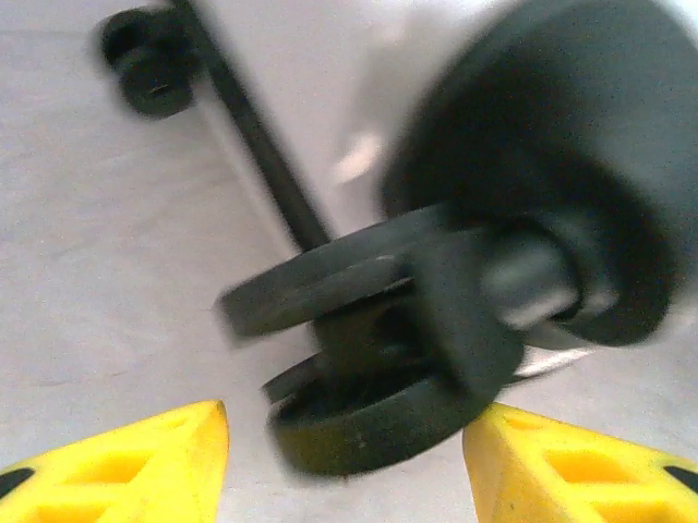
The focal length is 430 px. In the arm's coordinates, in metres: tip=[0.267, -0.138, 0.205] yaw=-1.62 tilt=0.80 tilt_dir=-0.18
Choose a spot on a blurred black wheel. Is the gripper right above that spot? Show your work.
Blurred black wheel: pixel (376, 420)
Where the gripper would land: (346, 424)
Offset right in the picture ≈ 0.002 m
Offset up in the picture ≈ 0.001 m
Picture right, in the arm's axes = (cos(yaw), sin(yaw)) = (cos(-1.62), sin(-1.62)) = (-0.049, -0.999)
Picture up, in the arm's axes = (-sin(yaw), cos(yaw)) = (0.999, -0.049)
Move = offset right * picture right + offset up * picture up = 0.002 * (-0.049, -0.999) + 0.001 * (0.999, -0.049) = (0.001, -0.002) m
New position = tip + move = (0.267, -0.138) + (0.001, -0.002) = (0.268, -0.140) m
Distance to move = sqrt(0.001^2 + (-0.002)^2) = 0.002 m
Lined up (within 0.02 m)? 0.002 < 0.02, so yes
